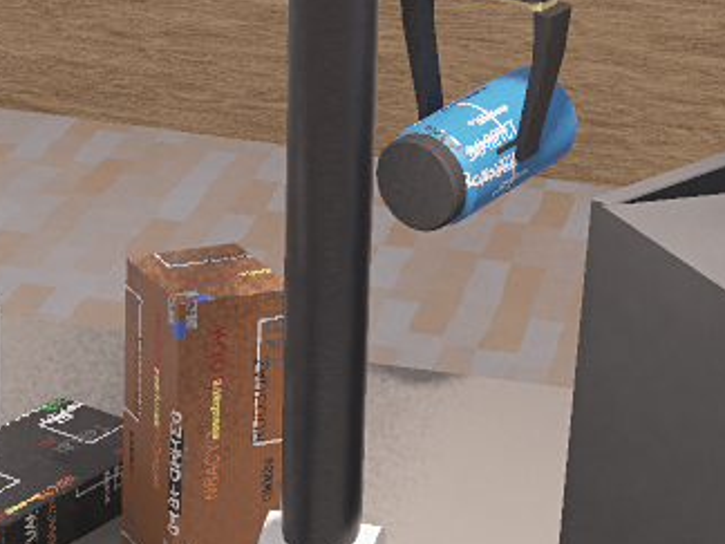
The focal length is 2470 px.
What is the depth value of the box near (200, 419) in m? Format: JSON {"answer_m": 1.42}
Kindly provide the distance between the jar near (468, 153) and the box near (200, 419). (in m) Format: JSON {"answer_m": 0.30}
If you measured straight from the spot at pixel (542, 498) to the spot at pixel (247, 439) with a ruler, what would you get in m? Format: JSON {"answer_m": 0.27}
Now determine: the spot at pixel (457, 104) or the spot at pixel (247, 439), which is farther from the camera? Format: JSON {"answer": "spot at pixel (457, 104)"}
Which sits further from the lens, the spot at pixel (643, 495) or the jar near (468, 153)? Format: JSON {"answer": "jar near (468, 153)"}
